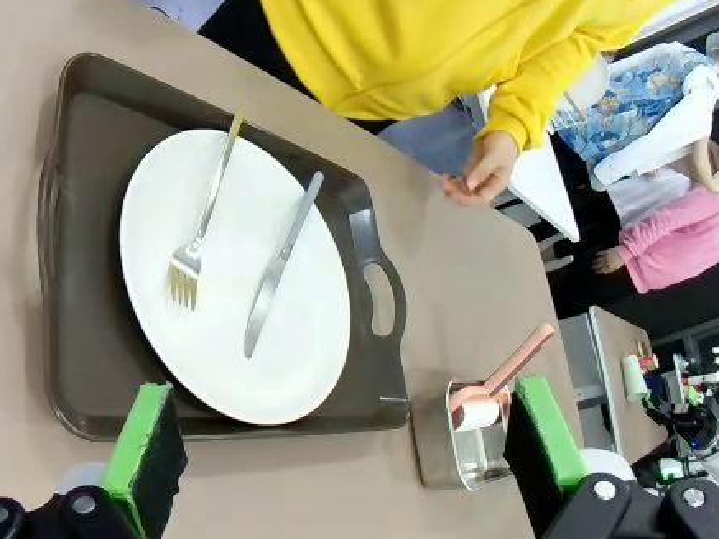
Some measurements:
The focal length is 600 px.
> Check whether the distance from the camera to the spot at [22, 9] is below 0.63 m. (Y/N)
Y.
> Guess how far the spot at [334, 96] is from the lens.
0.781 m.
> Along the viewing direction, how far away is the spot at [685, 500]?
0.092 m.
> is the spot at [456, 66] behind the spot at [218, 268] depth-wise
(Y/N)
Y.
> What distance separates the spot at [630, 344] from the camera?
2.416 m.
